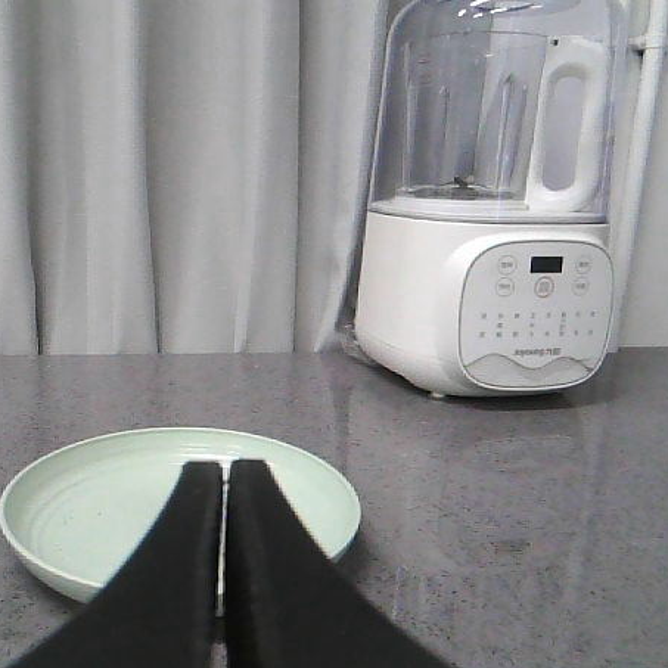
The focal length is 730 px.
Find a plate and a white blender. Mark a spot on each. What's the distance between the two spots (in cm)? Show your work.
Plate: at (77, 509), depth ≈ 43.8 cm
White blender: at (487, 280), depth ≈ 62.9 cm
Difference in the image plane ≈ 34.6 cm
Depth difference = 62.9 − 43.8 = 19.1 cm
Distance = √(difference in the image plane² + depth difference²) = √(34.6² + 19.1²) = 39.5 cm
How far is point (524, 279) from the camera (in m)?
0.634
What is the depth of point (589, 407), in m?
0.686
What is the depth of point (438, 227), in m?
0.647
